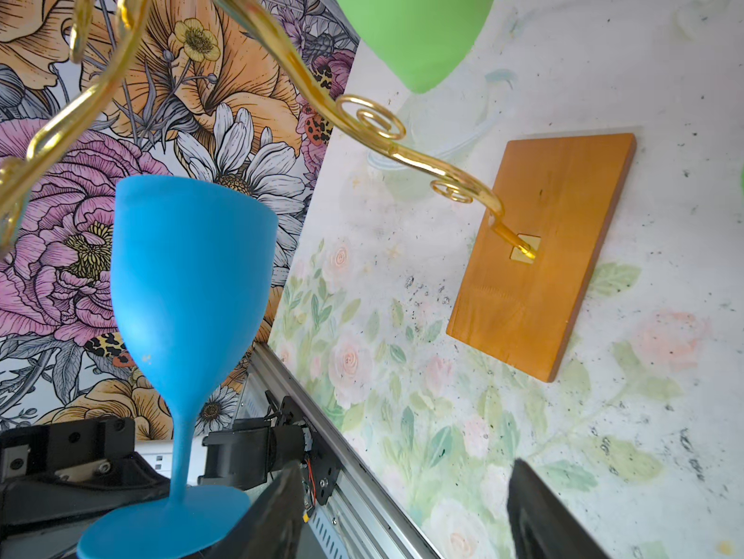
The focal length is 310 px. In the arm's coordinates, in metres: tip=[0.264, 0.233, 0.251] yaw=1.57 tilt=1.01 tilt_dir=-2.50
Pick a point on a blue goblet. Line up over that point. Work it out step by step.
Blue goblet: pixel (193, 233)
Where the gripper would land: (599, 422)
Error right in the picture ≈ -0.100 m
Error up in the picture ≈ 0.095 m
Picture right, in the arm's axes = (cos(yaw), sin(yaw)) = (cos(1.57), sin(1.57)) = (0.001, 1.000)
Picture up, in the arm's axes = (-sin(yaw), cos(yaw)) = (-1.000, 0.001)
Move = error right × picture right + error up × picture up = -0.100 × (0.001, 1.000) + 0.095 × (-1.000, 0.001) = (-0.095, -0.100) m
Goal = tip + move = (0.264, 0.233) + (-0.095, -0.100) = (0.169, 0.133) m
Length of the move = √((-0.095)² + (-0.100)²) = 0.138 m
Lined up before moving (within 0.02 m)? 0.138 ≥ 0.02, so no
